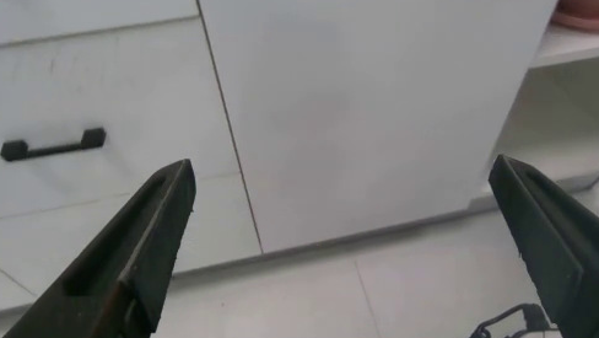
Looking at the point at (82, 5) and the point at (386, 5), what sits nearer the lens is the point at (82, 5).
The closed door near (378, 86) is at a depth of 50.3 cm.
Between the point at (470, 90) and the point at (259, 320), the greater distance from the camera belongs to the point at (259, 320).
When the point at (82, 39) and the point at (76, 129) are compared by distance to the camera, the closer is the point at (82, 39).
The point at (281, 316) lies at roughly 75.3 cm from the camera.
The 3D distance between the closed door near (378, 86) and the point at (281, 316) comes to 47.1 cm.
